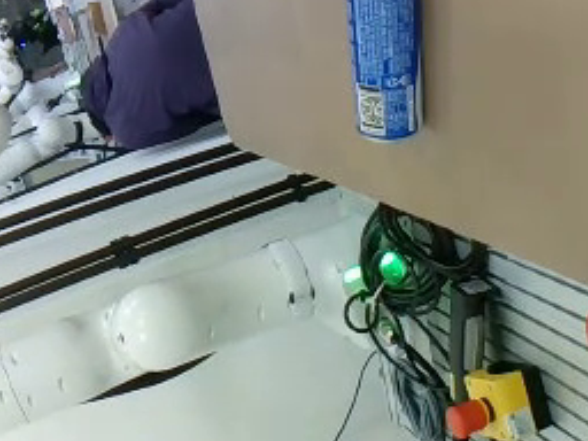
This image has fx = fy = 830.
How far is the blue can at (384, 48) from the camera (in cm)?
60.7
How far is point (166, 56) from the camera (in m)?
2.121
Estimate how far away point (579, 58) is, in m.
0.445
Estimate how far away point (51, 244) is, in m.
1.693
